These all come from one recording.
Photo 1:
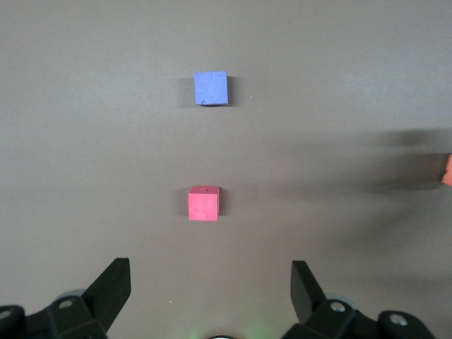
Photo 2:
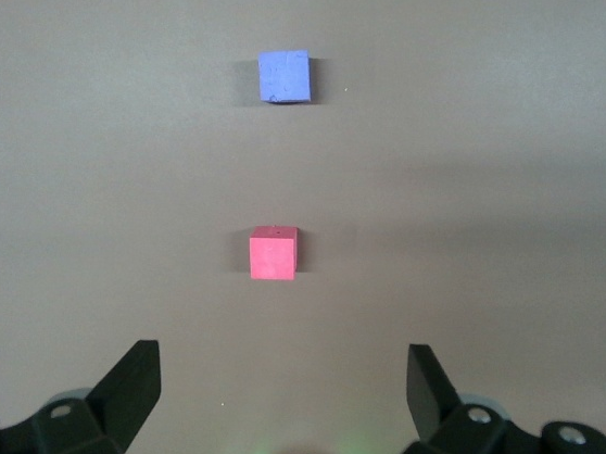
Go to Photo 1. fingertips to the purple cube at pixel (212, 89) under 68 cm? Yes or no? Yes
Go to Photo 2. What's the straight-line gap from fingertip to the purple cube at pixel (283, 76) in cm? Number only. 41.9
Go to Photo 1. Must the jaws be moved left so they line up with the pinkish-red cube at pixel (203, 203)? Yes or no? Yes
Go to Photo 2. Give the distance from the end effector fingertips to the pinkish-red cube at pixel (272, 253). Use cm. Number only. 40.6
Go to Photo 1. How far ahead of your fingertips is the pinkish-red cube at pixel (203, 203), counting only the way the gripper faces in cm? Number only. 40.0
